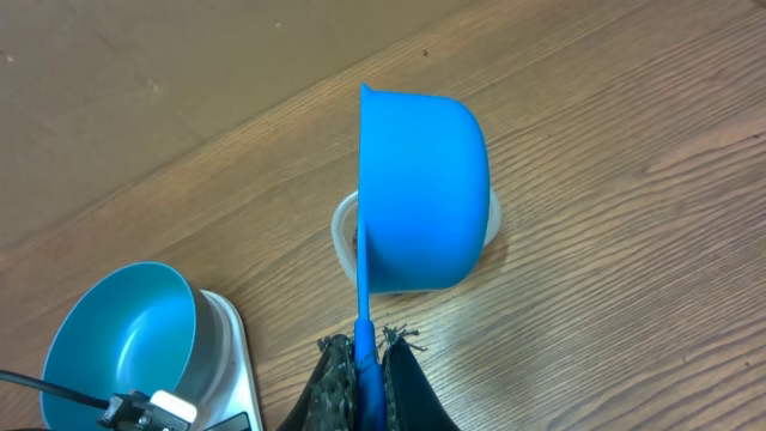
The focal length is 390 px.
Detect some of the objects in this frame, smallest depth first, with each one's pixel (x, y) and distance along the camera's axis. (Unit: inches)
- white kitchen scale: [231, 399]; 15.4 in
- clear plastic cup: [344, 220]; 15.9 in
- teal bowl: [143, 327]; 17.2 in

